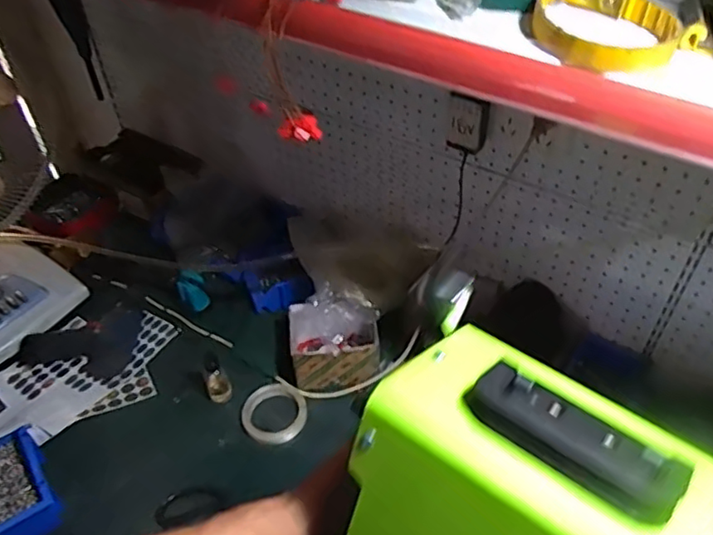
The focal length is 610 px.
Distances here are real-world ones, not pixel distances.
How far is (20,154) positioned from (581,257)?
3.009 ft

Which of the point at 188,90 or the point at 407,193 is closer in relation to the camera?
the point at 407,193

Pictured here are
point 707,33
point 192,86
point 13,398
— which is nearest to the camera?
point 707,33

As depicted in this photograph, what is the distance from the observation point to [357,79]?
3.051 ft

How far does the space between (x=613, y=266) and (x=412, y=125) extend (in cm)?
36.9

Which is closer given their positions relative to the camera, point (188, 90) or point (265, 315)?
point (265, 315)

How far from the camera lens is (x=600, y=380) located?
0.972 metres

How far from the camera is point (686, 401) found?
0.911 metres

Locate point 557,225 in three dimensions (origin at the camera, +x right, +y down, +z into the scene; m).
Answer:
(0.299, -0.063, 0.889)

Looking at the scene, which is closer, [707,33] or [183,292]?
[707,33]

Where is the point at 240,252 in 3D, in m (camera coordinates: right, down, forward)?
(-0.214, -0.029, 1.133)

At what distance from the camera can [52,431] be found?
3.075 ft

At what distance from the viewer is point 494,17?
1.698 feet

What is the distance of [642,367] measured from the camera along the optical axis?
94.0 cm

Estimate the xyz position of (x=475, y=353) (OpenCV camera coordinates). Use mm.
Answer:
(83, 60, 421)

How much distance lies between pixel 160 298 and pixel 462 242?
547mm

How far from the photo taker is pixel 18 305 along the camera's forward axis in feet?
3.380

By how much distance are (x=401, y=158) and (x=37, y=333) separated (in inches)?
26.50

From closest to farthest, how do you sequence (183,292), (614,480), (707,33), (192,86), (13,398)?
(614,480)
(707,33)
(13,398)
(183,292)
(192,86)

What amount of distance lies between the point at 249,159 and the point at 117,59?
14.06 inches

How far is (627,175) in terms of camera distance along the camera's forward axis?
0.780 metres

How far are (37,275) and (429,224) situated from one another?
2.296 feet

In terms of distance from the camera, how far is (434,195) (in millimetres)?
999
